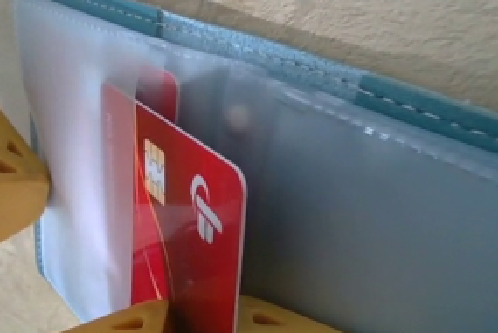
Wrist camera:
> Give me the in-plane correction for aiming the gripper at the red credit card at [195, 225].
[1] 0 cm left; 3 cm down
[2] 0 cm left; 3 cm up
[2] 0 cm left; 3 cm up
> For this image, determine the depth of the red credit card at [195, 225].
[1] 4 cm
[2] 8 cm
[2] 8 cm
